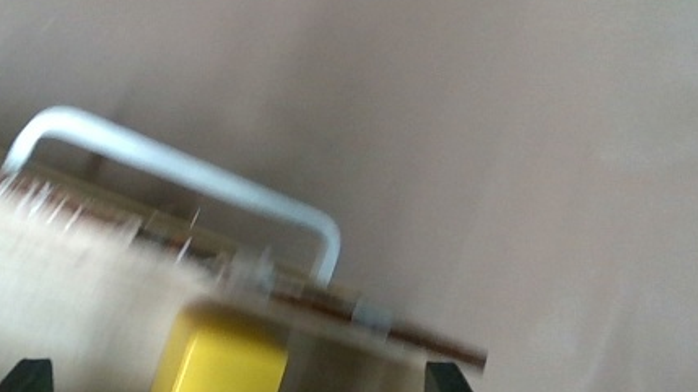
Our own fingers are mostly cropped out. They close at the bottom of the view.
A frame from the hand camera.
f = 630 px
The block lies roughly 136 millimeters from the fingertips.
